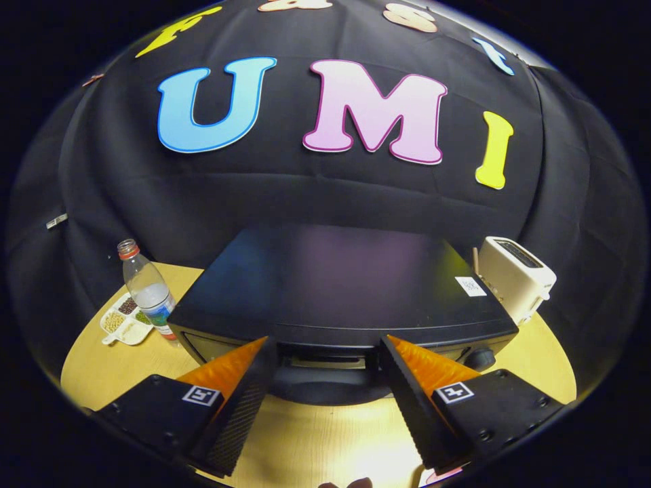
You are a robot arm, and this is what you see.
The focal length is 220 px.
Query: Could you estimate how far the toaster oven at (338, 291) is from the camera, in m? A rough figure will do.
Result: 0.19
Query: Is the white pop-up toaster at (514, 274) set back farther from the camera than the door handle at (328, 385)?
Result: yes
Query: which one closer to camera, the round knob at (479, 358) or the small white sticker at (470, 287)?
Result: round knob
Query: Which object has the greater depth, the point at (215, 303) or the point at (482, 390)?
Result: point at (215, 303)
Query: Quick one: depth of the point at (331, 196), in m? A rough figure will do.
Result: 0.50
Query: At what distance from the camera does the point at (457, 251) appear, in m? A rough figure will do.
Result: 0.59
